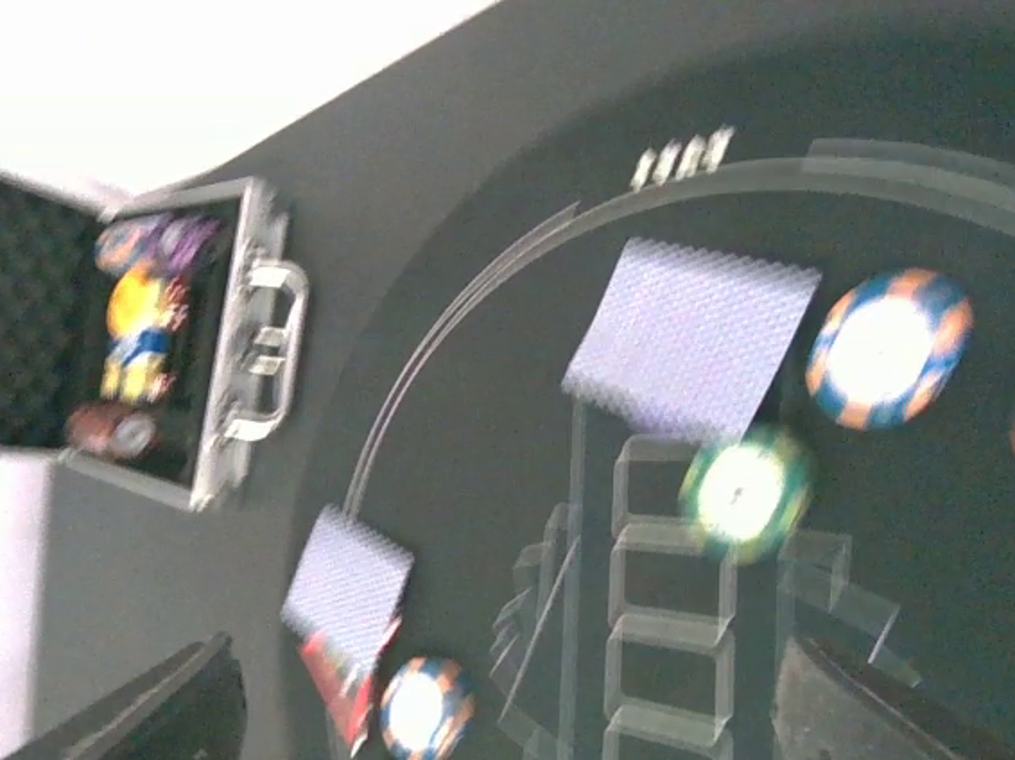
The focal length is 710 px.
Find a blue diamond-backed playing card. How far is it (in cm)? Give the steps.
Location: (694, 327)
Opposite edges: (644, 431), (726, 256)
Size in the image = sqrt((726 - 644)^2 + (431 - 256)^2) = 193 px
Actual size: about 7.4 cm
Distance from the camera = focal length * actual size / size in the image = 710 * 7.4 / 193 = 27.2 cm
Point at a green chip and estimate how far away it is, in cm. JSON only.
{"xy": [745, 493], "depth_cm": 23.7}
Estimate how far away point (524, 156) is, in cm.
33.7
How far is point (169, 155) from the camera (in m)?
0.528
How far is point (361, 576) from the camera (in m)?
0.369
